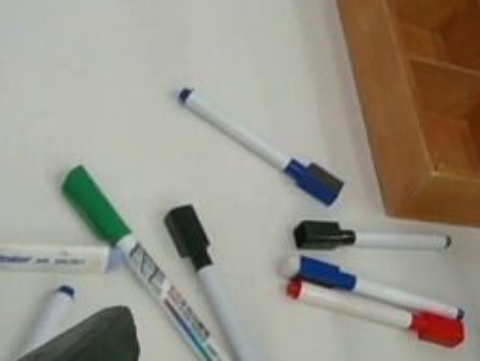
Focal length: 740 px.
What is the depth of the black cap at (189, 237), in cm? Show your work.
Physical size ~ 3.3 cm
Opposite edges: (175, 208), (204, 267)
Size in pixels = sqrt((204 - 175)**2 + (267 - 208)**2) = 66 px
Depth = focal length * physical size / size in pixels = 740 * 3.3 / 66 = 37.0 cm
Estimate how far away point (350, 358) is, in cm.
38.0
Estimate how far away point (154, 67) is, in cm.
41.5
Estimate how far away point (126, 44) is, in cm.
41.2
